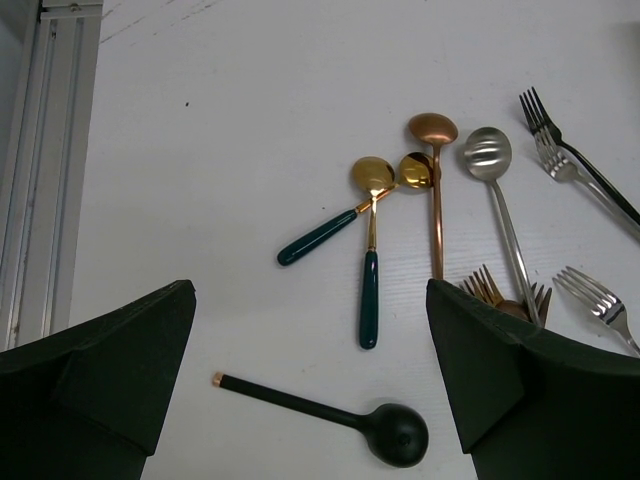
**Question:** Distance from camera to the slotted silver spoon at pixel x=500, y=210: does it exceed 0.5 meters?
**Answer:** no

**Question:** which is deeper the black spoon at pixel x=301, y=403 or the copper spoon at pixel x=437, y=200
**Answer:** the copper spoon

